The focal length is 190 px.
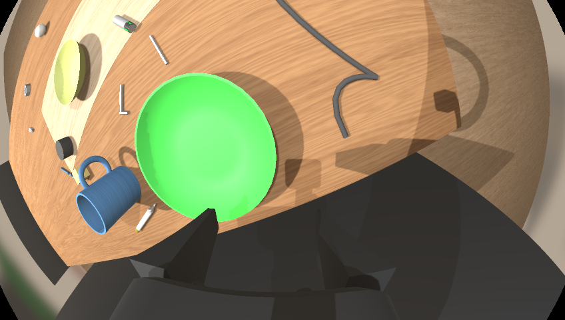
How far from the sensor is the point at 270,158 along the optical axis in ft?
0.670

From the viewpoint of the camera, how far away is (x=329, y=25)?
17.8 centimetres

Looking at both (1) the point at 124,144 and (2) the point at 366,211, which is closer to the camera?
(1) the point at 124,144

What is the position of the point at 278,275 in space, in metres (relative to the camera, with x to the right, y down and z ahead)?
(-0.007, 0.211, 0.307)

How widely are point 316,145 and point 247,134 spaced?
0.084m

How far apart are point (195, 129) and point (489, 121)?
6.510 feet

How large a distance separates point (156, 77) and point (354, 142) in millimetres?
270

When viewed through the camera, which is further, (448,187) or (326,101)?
(448,187)

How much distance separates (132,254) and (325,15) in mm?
595

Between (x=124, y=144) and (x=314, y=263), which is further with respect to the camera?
(x=314, y=263)

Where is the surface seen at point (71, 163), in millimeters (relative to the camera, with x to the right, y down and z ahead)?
(-472, 8, 242)

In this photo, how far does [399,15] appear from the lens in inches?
6.51

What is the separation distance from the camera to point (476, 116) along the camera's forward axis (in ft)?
2.969

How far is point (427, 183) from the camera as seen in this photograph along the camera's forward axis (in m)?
0.321

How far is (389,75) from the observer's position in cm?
19.7

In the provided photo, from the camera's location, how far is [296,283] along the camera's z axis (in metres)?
0.276

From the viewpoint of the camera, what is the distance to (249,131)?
21.3cm
